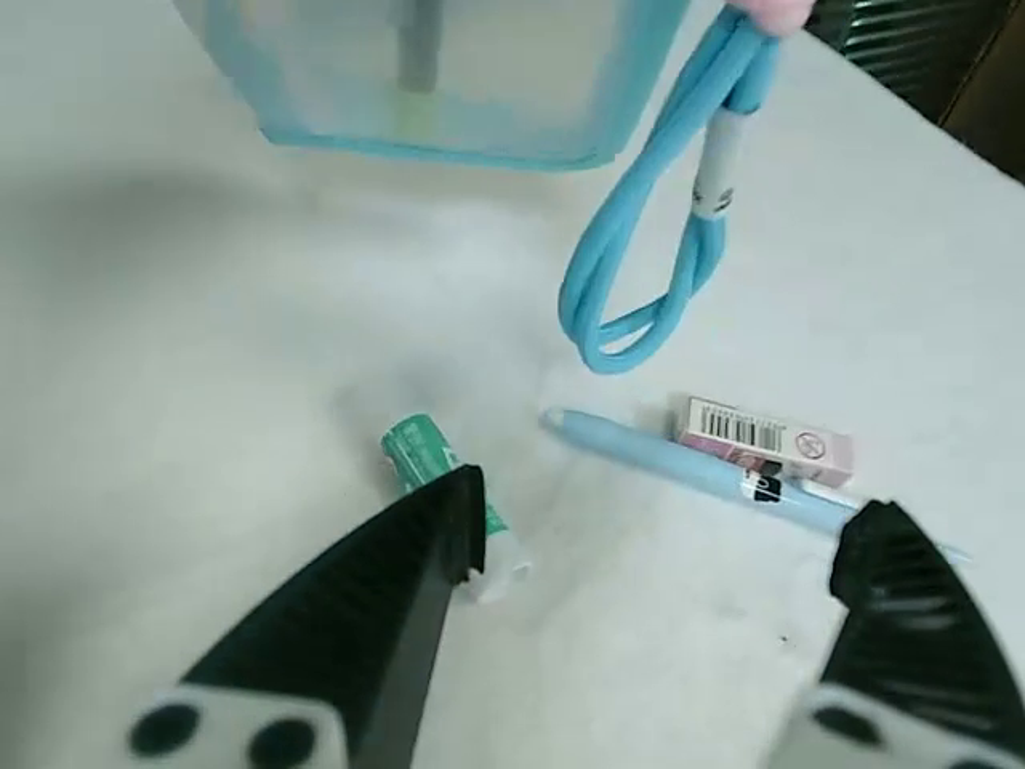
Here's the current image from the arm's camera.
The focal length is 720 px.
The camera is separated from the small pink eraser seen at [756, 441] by 255 mm.
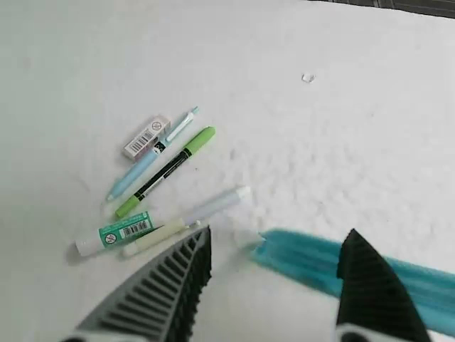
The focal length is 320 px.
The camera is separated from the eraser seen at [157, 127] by 356 mm.
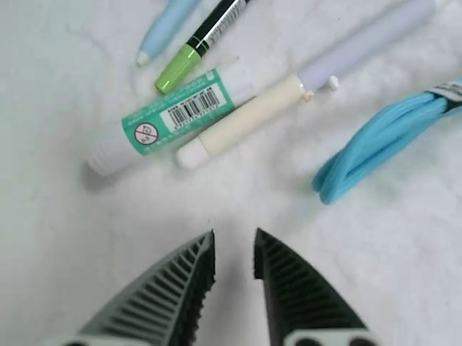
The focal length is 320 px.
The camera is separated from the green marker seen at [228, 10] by 154 mm.
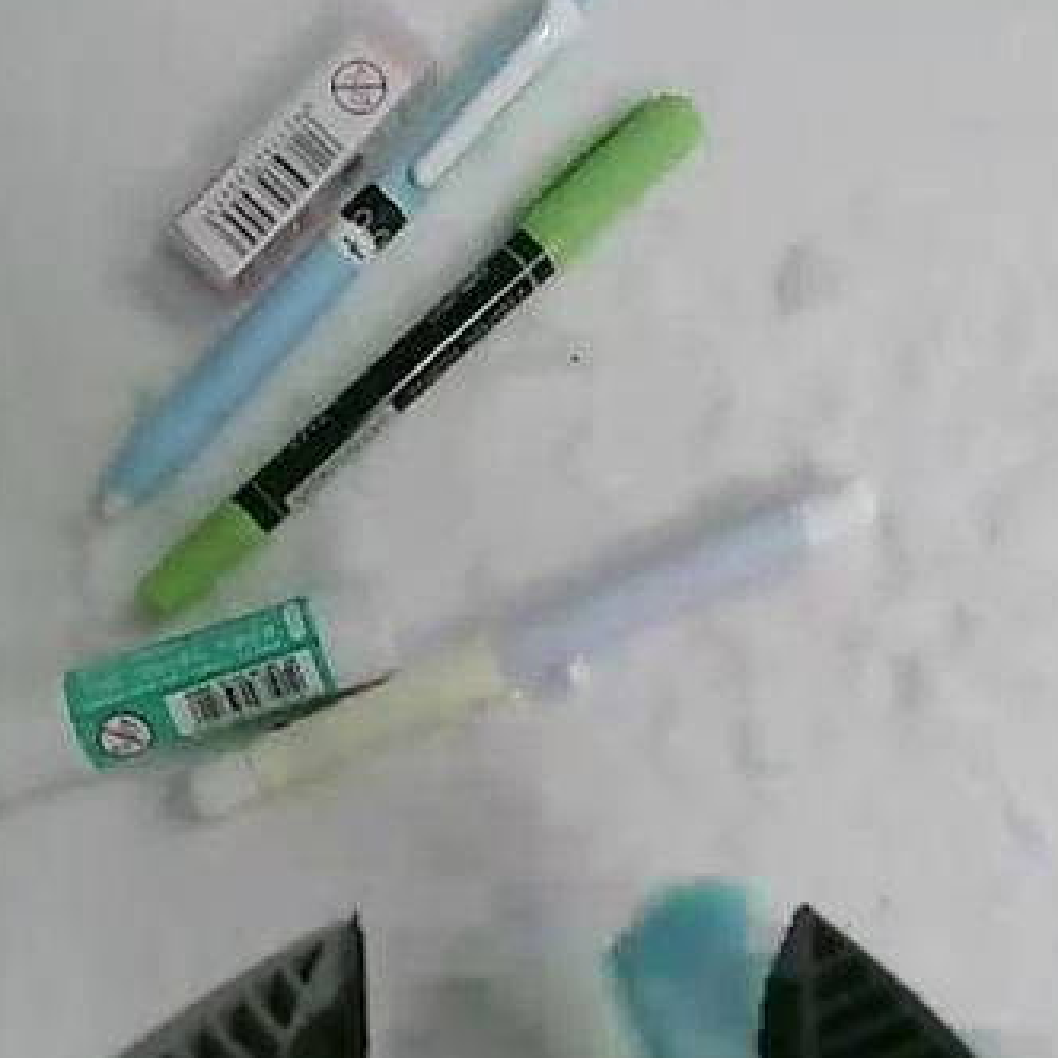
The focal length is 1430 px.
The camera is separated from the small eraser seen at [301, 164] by 270 mm.
